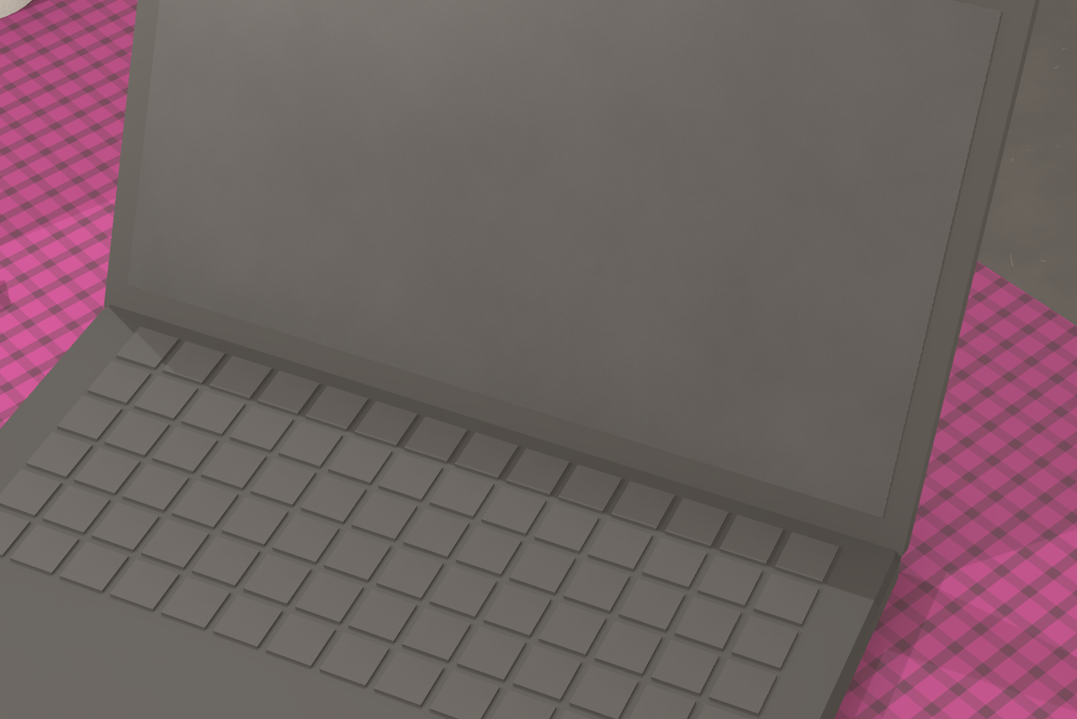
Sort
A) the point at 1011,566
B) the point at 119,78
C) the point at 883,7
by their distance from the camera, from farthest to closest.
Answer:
the point at 119,78, the point at 1011,566, the point at 883,7

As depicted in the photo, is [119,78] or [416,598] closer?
[416,598]

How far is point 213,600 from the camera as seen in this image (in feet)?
2.452

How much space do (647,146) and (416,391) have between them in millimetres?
124

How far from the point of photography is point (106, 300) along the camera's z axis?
0.851 metres

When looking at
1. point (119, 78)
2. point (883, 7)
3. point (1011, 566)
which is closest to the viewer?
point (883, 7)

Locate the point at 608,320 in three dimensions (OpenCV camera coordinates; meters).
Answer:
(0.023, -0.013, 0.775)

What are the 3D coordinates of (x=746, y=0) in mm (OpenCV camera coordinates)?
(65, -111, 730)

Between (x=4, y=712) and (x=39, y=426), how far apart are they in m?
0.123

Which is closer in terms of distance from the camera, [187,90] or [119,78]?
[187,90]

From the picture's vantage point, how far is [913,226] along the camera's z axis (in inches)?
28.64

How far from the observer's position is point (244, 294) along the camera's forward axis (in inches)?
32.56

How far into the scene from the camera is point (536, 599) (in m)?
0.745

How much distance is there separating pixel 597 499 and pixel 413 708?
4.01 inches

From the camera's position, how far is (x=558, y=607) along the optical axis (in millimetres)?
742

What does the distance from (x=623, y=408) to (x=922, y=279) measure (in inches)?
4.42

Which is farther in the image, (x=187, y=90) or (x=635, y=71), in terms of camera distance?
(x=187, y=90)

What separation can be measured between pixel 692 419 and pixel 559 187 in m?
0.088

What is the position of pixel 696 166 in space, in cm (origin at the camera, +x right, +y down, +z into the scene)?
(5.0, -6.2, 75.0)

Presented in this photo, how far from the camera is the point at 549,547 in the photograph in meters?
0.761

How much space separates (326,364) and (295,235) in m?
0.046

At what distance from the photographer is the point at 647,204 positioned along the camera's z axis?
2.492 feet

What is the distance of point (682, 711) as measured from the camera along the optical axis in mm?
712
